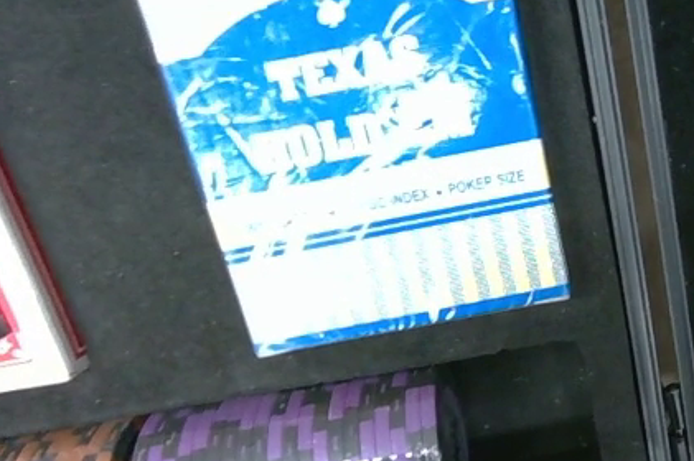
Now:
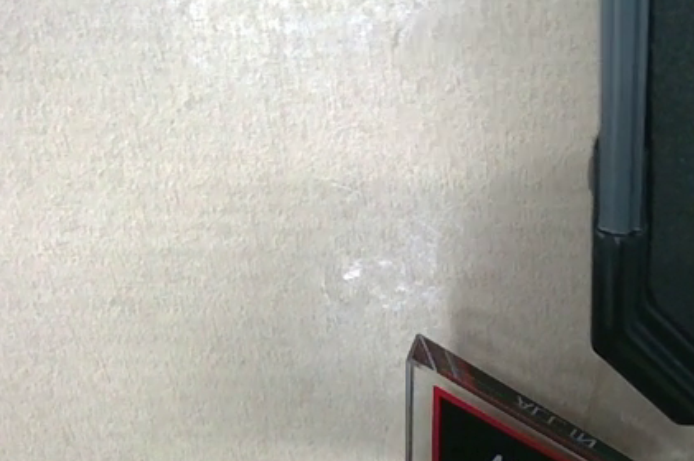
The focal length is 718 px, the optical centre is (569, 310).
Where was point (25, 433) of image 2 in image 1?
out of view
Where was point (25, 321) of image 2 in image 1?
out of view
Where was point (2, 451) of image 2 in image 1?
out of view
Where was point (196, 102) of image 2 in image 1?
out of view
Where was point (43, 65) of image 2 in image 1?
out of view
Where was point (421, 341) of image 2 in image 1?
out of view
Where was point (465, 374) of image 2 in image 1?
out of view
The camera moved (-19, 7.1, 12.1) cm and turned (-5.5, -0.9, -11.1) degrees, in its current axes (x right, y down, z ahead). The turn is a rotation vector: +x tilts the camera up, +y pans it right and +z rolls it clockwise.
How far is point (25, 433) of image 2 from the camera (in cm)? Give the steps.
Match in image 1: out of view, so can't triangulate
Depth ≈ 17.0 cm
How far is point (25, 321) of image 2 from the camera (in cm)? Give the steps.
Match in image 1: out of view, so can't triangulate
Depth ≈ 15.7 cm
